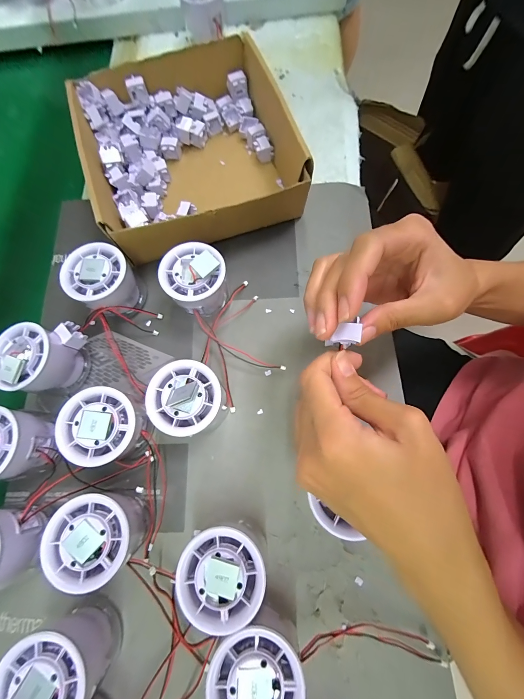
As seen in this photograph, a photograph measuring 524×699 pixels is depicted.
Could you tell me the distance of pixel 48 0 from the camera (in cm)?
41.8

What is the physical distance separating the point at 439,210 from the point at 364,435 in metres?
0.710

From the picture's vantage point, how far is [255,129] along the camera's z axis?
1.112 feet

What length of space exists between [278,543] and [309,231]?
1.007ft

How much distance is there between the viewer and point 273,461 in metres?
0.257

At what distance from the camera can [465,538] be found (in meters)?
0.138

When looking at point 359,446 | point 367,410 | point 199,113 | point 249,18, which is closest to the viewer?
point 359,446

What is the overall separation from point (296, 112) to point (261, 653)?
20.67 inches

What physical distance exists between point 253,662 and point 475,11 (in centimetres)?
77.6

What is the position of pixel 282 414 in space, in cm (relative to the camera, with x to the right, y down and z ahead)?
(1.9, 6.0, 26.9)

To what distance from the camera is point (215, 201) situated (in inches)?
13.55

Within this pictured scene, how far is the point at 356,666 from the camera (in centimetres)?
21.8

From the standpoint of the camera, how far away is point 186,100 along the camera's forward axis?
13.37 inches

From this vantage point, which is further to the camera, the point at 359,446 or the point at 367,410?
the point at 367,410

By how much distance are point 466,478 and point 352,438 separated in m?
0.279

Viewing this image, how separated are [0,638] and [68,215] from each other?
0.409 metres

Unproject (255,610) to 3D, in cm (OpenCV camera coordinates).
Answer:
(-0.4, 16.3, 18.2)

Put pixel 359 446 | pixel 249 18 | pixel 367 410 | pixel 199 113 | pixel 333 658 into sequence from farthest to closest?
pixel 249 18 > pixel 199 113 > pixel 333 658 > pixel 367 410 > pixel 359 446

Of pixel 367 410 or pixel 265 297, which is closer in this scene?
pixel 367 410

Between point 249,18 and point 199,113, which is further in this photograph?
point 249,18

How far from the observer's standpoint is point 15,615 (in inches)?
9.27

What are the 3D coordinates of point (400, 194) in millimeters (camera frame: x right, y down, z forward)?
(432, -484, 913)

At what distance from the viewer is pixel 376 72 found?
149.5 centimetres
